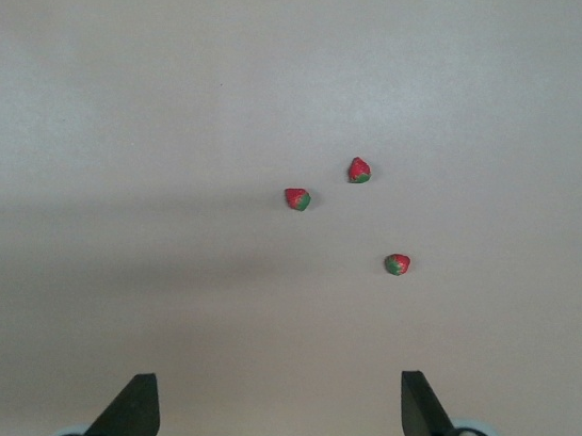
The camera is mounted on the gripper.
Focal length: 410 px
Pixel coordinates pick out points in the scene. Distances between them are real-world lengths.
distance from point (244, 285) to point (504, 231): 41.3 centimeters
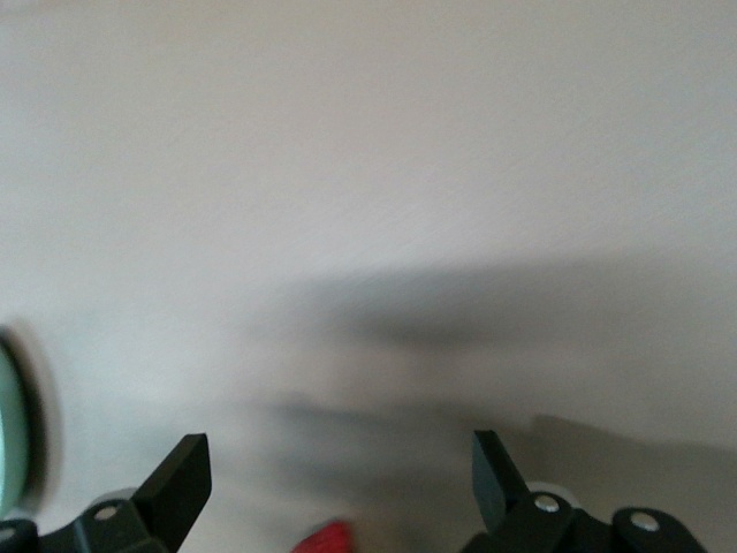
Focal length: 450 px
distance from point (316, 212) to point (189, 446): 11.3 centimeters
